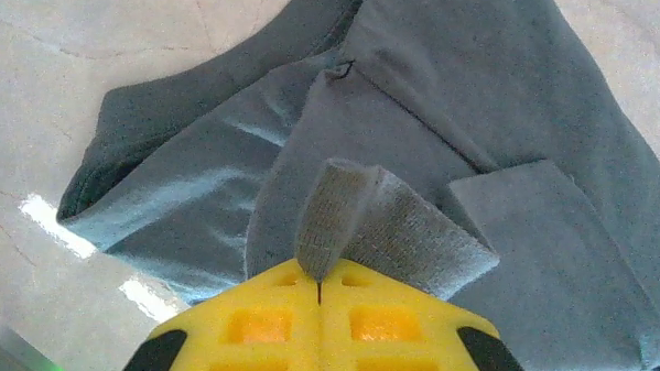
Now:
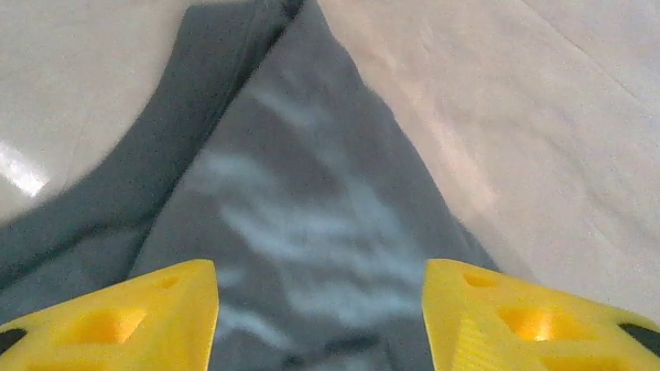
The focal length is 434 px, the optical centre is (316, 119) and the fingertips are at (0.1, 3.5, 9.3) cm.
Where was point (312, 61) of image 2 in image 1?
out of view
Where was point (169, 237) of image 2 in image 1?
[342, 64]
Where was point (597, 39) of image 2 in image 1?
out of view
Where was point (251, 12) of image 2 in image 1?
out of view
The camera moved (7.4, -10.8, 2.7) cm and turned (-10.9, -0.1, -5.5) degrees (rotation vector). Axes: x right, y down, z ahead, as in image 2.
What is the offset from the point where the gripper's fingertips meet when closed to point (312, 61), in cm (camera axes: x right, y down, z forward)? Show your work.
In image 1: out of view, so can't triangulate
Depth by eye: about 16.8 cm
Right of the camera = (x - centre x) * depth / focal length = (312 - 316) * 16.8 / 434 = -0.2 cm
Down from the camera = (y - centre y) * depth / focal length = (61 - 119) * 16.8 / 434 = -2.2 cm
From the fingertips = (right, down, depth) - fingertips = (-0.2, -2.2, 16.8) - (0.1, 3.5, 9.3) = (-0.3, -5.7, 7.5) cm
Between the fingers? no
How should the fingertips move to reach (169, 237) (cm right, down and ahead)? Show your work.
In image 1: (342, 64)
Lens distortion: small
With the camera's turn undone = (342, 64) rotated by (10.9, 0.1, 5.5) degrees = (353, -20)
Disparity in y = -20 - 237 = -257 px
Pixels from centre = -20 - 119 = -139 px
Depth = (focal length * move down - pixels from centre * move ahead) / disparity = (434 * (-10.8) - (-139) * 2.7) / (-257) = (-4687.2 - (-375.3)) / (-257) = -4311.9 / (-257) = 16.8 cm
Right of the camera = (x - centre x) * depth / focal length = (169 - 316) * 16.8 / 434 = -5.7 cm
Down from the camera = (y - centre y) * depth / focal length = (237 - 119) * 16.8 / 434 = 4.6 cm
From the fingertips = (right, down, depth) - fingertips = (-5.7, 4.6, 16.8) - (0.1, 3.5, 9.3) = (-5.8, 1.1, 7.5) cm
Between the fingers? no
